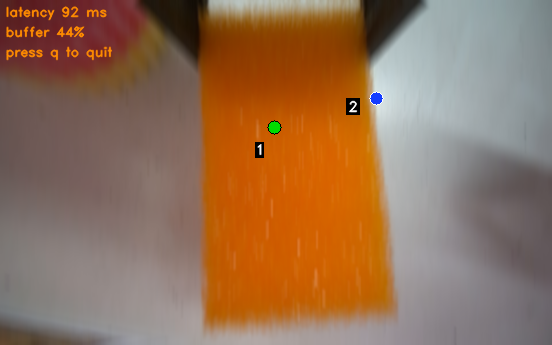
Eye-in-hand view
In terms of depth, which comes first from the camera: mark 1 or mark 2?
mark 1
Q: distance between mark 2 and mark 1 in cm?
about 10.9 cm
